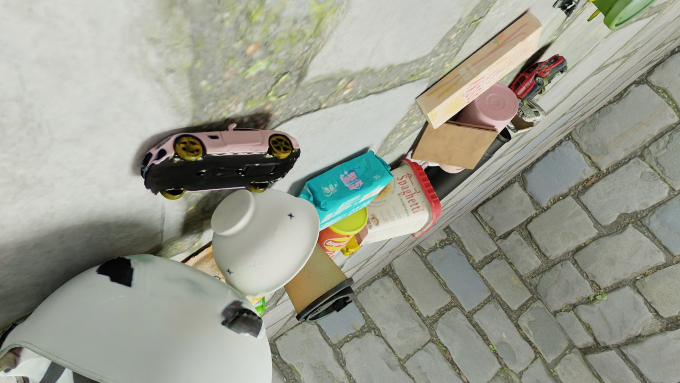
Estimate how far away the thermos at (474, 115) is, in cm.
77.1
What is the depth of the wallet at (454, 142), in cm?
72.7
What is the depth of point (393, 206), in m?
0.72
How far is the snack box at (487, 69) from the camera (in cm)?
58.9
